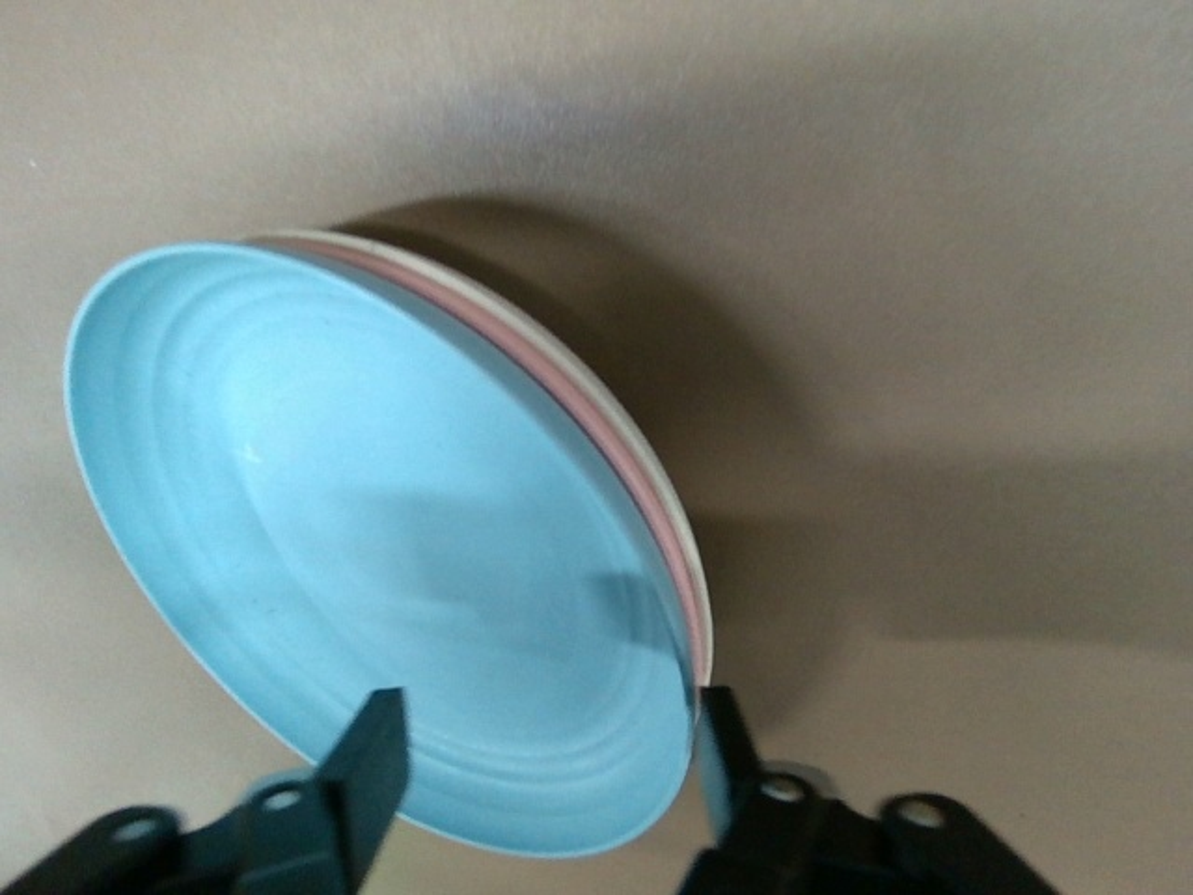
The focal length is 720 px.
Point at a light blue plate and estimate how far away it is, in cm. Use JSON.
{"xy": [342, 493], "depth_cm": 21.9}
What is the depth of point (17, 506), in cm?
34.3
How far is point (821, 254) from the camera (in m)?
0.149
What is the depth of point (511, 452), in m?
0.184
